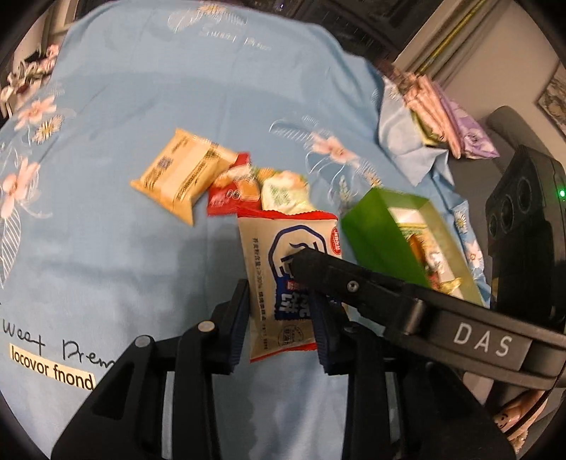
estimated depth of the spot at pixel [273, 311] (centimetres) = 11.2
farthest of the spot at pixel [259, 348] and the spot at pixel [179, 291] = spot at pixel [179, 291]
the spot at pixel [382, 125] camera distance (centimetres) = 53.9
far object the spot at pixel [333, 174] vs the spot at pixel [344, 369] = spot at pixel [333, 174]
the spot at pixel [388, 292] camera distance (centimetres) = 6.2
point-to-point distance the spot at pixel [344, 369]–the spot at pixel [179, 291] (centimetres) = 13.7
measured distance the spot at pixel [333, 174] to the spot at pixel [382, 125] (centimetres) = 38.1
